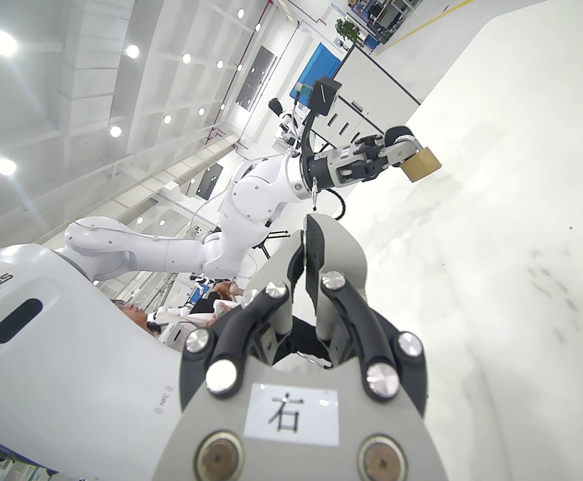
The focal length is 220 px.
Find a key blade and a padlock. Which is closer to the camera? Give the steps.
Key blade: at (314, 195), depth ≈ 33.6 cm
Padlock: at (421, 165), depth ≈ 28.3 cm
Comparison: 28.3 < 33.6
Closer: padlock
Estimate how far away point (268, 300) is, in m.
0.082
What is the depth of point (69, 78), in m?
2.388
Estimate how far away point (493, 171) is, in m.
0.238
